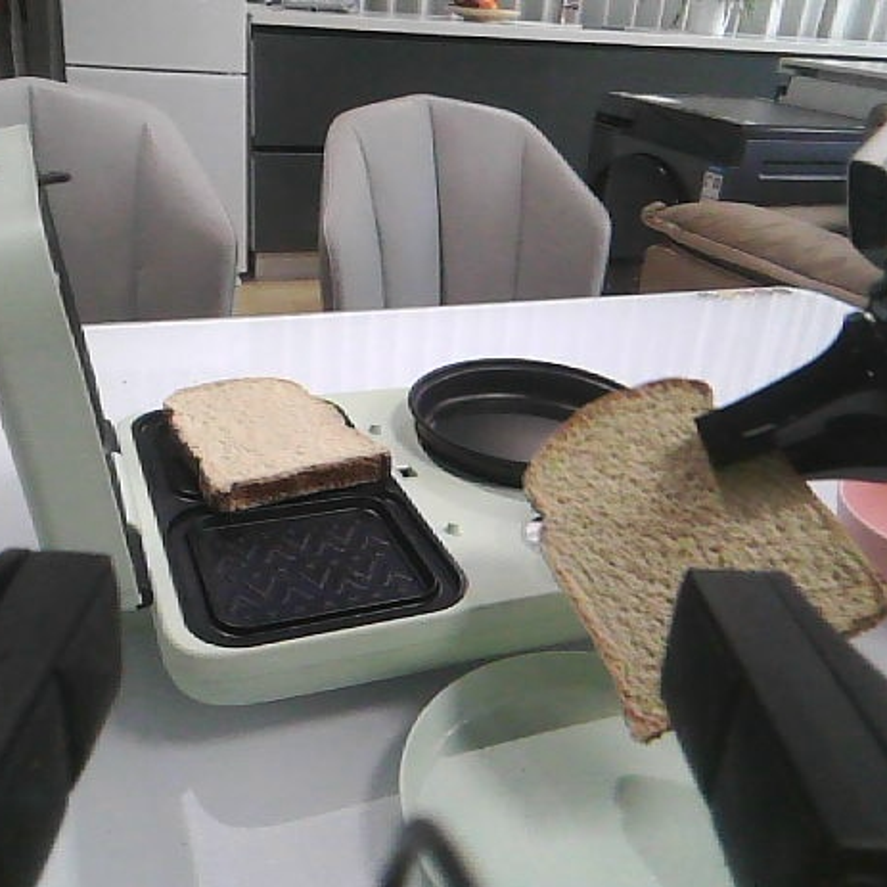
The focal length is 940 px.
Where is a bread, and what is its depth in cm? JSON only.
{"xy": [625, 489], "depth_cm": 39.5}
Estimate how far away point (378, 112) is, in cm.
142.7
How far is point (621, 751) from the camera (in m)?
0.438
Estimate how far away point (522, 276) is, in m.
1.501
